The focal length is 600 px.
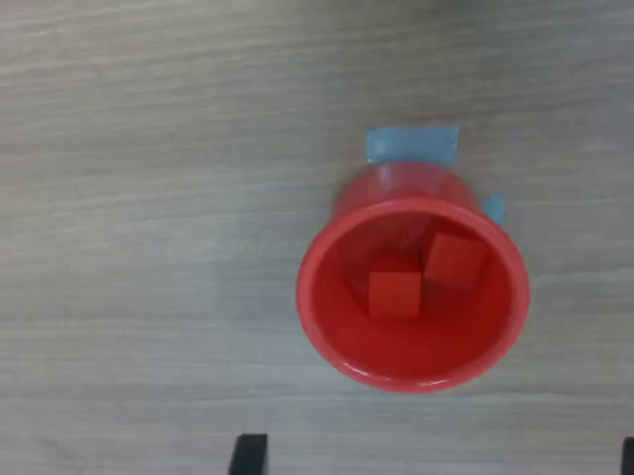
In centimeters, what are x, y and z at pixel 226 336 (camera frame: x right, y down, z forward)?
(-5.4, 5.8, 36.2)

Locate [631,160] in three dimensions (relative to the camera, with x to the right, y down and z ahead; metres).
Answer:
(0.150, -0.037, 0.291)

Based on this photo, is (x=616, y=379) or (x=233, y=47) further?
(x=616, y=379)

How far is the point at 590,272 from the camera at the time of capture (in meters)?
0.319

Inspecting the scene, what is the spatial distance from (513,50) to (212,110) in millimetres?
144

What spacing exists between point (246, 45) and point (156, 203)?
99mm

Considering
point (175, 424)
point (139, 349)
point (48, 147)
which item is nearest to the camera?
point (48, 147)

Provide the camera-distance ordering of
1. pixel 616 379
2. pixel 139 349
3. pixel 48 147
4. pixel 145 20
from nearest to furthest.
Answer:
pixel 145 20 < pixel 48 147 < pixel 616 379 < pixel 139 349

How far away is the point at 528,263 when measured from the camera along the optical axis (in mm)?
320

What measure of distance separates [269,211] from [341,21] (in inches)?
4.04

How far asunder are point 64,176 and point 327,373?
18.6 cm

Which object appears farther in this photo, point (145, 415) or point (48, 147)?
point (145, 415)

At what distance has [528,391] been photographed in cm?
35.6

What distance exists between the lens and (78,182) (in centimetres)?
32.7

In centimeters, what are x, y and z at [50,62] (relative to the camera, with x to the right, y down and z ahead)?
(-13.0, -8.6, 29.9)

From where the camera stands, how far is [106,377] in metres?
0.386

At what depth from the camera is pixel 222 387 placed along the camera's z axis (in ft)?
1.246

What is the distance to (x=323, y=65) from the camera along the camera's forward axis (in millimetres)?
286

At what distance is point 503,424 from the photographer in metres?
0.369

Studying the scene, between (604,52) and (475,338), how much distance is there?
140mm

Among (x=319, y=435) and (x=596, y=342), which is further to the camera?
(x=319, y=435)

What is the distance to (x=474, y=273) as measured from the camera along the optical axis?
0.303 m

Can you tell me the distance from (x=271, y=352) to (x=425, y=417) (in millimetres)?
102
